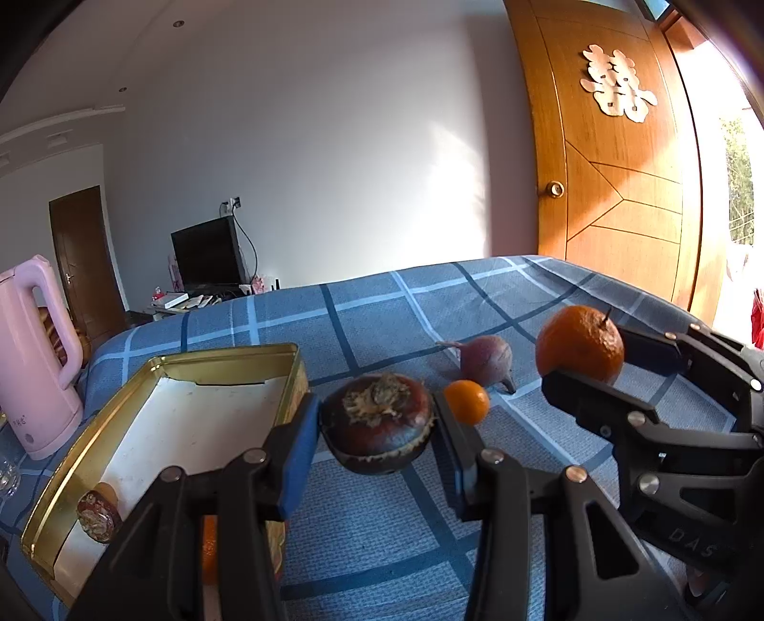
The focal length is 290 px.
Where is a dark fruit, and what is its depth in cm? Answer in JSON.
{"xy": [377, 421], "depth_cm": 9.2}
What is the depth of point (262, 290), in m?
1.595
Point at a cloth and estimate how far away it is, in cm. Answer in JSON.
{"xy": [372, 546], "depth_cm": 13.5}
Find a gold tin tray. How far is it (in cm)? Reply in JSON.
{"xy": [234, 365], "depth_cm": 28.1}
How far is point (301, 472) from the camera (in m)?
0.081
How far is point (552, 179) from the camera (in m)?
0.816
